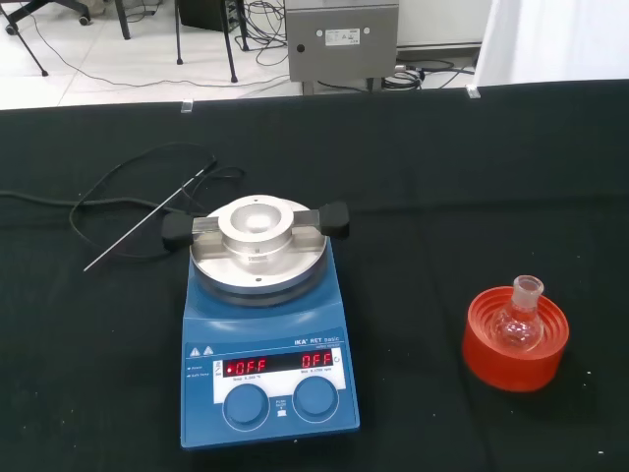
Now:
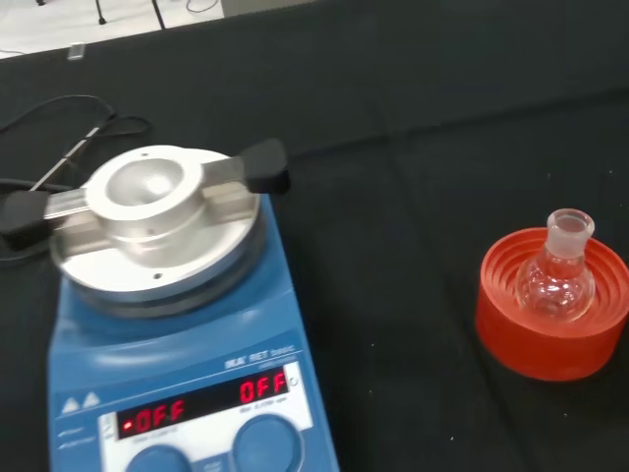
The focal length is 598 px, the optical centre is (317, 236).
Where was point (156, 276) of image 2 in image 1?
[257, 280]
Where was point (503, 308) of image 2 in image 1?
[480, 335]
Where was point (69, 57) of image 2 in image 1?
[181, 110]
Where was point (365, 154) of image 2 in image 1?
[400, 218]
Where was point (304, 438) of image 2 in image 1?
[339, 394]
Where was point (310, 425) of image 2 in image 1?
[344, 387]
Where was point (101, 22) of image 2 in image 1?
[179, 62]
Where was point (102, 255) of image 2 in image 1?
[222, 261]
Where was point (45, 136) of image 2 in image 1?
[165, 170]
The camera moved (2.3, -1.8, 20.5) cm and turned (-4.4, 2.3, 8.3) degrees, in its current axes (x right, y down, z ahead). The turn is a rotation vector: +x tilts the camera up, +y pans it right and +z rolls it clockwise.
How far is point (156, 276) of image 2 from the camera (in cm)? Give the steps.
Match in image 1: (257, 280)
Lens distortion: small
Without the rotation = (257, 280) rotated by (4.4, -2.3, -8.3) degrees = (237, 244)
Shift in x = 237 - 156 = 81 px
Pixels from centre = 237 - 317 = -80 px
Depth = (focal length * move right - pixels from centre * move ahead) / shift = (598 * 2.3 - (-80) * 20.5) / 81 = (1375.4 - (-1640)) / 81 = 3015.4 / 81 = 37.2 cm
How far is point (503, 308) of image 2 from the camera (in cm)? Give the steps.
Match in image 1: (480, 335)
Lens distortion: small
Without the rotation = (480, 335) rotated by (4.4, -2.3, -8.3) degrees = (462, 265)
Shift in y = 265 - 308 = -43 px
Pixels from centre = 265 - 236 = 29 px
Depth = (focal length * move down - pixels from centre * move ahead) / shift = (598 * (-1.8) - 29 * 20.5) / (-43) = (-1076.4 - 594.5) / (-43) = -1670.9 / (-43) = 38.9 cm
